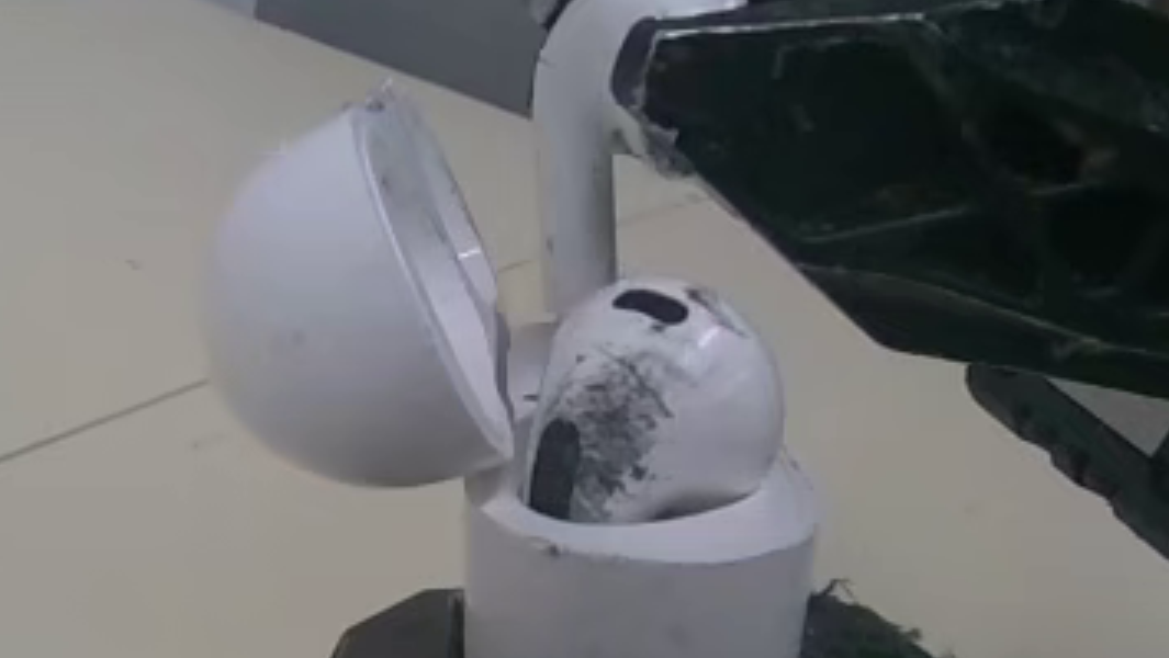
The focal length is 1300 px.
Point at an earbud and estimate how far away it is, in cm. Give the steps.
Location: (663, 389)
Edges: (538, 401), (782, 401)
Apparent size = 782 - 538 = 244 px
True size ~ 1.4 cm
Distance = focal length * true size / apparent size = 1300 * 1.4 / 244 = 7.5 cm
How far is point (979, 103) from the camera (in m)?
0.077
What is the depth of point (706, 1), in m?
0.074
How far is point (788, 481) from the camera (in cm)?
7.4
